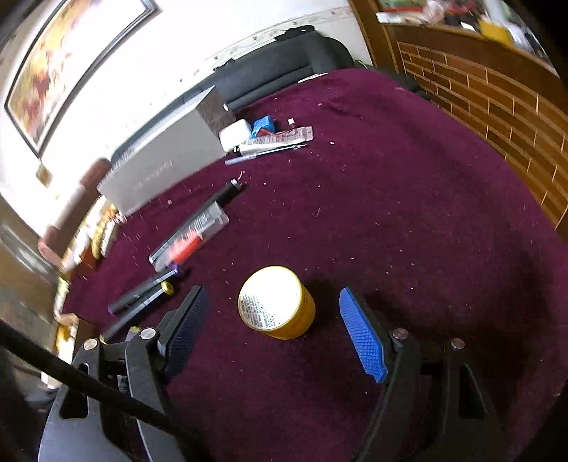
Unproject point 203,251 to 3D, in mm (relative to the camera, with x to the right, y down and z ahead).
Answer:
(-75, 19, 227)

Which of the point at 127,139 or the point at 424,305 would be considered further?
the point at 127,139

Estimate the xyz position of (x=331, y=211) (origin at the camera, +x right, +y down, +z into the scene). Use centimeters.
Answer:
(5.0, -1.9, 18.3)

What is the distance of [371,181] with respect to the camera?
0.594 ft

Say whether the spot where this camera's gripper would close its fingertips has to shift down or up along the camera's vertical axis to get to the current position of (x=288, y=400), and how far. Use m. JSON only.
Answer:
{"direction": "down", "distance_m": 0.069}

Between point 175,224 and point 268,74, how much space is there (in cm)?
120.9

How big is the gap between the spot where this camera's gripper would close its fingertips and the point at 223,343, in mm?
68

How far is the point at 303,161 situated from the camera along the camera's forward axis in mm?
242

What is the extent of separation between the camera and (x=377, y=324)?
7.9cm

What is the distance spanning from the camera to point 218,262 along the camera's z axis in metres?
0.21

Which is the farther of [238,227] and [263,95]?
[263,95]

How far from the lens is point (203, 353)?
0.15m

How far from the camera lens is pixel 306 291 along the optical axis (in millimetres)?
129

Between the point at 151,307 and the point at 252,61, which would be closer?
the point at 151,307

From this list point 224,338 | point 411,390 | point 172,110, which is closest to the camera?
point 411,390

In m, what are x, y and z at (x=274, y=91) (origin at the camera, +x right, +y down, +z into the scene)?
(0.007, -0.847, 1.106)

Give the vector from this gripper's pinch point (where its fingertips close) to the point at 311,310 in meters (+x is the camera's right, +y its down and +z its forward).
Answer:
(0.023, 0.011, 0.001)

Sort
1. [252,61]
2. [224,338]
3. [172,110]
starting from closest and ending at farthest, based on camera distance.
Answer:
[224,338] → [252,61] → [172,110]

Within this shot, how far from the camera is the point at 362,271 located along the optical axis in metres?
0.14

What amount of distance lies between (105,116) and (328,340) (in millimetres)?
2015

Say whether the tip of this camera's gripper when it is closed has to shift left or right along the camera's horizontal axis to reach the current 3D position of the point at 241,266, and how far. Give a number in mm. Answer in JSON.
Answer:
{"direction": "left", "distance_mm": 29}

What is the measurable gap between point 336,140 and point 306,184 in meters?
0.08

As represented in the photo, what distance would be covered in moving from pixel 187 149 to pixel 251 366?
0.32 meters

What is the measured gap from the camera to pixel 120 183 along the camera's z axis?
34.7cm

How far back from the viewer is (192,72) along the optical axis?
3.713 feet

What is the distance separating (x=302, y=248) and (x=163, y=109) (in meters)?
1.53

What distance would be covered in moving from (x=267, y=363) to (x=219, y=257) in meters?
0.12
